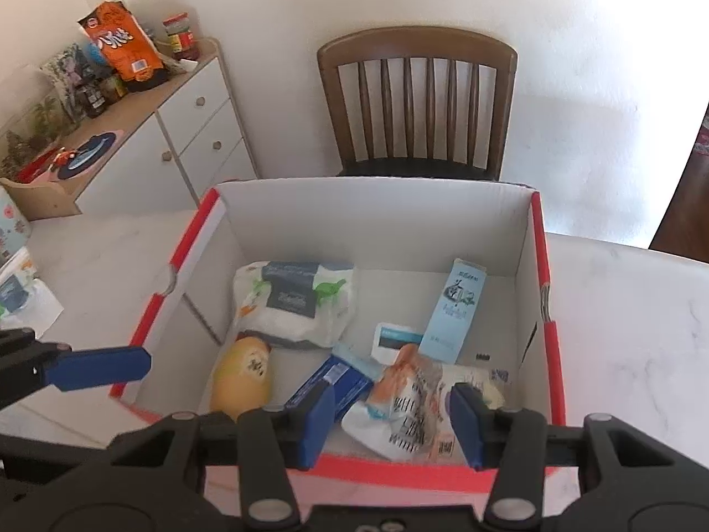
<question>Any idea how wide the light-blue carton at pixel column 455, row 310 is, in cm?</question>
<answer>roughly 3.1 cm</answer>
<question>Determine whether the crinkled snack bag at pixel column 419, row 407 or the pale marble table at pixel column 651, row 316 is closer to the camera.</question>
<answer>The crinkled snack bag is nearer.</answer>
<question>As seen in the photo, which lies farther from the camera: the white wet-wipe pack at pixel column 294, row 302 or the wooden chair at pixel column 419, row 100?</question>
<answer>It's the wooden chair.</answer>
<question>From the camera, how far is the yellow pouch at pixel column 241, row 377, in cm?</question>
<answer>29.7 cm.</answer>
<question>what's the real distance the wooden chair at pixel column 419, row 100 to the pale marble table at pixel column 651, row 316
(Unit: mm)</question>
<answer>Close to 809 mm.</answer>
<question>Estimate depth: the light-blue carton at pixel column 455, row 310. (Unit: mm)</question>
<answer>Depth: 321 mm.</answer>
